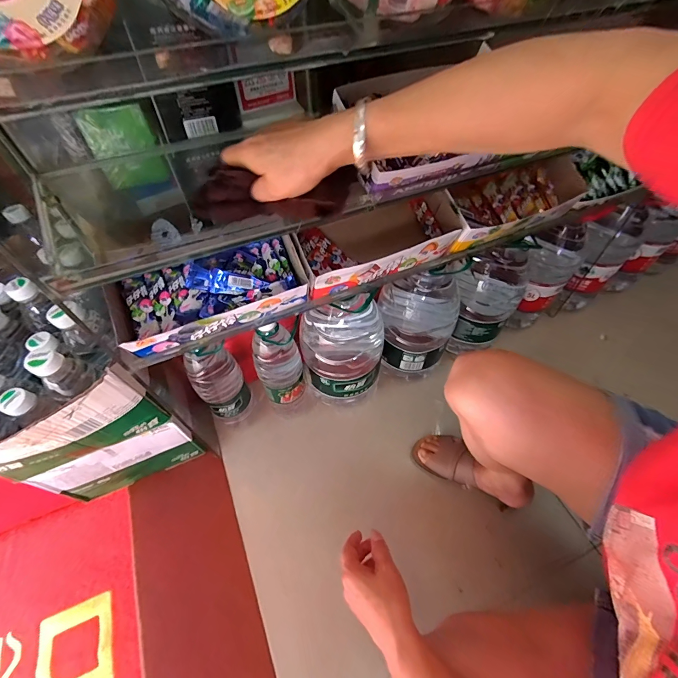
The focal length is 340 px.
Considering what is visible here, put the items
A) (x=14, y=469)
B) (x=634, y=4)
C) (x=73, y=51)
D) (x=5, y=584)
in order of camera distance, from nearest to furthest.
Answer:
1. (x=73, y=51)
2. (x=634, y=4)
3. (x=14, y=469)
4. (x=5, y=584)

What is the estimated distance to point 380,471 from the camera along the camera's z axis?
28.87 inches

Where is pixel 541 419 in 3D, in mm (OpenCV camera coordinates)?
(216, 86, 367)

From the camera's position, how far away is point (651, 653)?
8.04 inches

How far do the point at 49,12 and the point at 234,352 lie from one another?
59.7 cm

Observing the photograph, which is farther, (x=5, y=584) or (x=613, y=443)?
(x=5, y=584)

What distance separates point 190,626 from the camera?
0.61 meters

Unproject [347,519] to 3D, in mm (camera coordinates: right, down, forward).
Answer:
(18, 362, 689)

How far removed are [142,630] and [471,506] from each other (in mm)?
630

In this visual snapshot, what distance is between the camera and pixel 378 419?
2.565 ft

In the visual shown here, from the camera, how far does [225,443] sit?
30.31 inches

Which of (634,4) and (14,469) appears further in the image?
(14,469)

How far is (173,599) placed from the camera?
24.83 inches

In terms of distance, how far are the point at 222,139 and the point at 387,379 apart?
0.59 meters

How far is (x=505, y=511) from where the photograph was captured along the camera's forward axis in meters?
0.68

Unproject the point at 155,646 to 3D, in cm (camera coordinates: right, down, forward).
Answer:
(-30.9, 51.8, 58.0)

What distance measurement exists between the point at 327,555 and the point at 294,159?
0.67 m

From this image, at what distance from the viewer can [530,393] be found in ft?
1.22

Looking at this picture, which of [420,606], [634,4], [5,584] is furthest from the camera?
[5,584]

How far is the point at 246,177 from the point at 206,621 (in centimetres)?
75.0

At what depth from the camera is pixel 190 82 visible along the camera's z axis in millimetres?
257

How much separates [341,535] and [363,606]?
1.007ft

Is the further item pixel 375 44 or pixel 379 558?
pixel 379 558
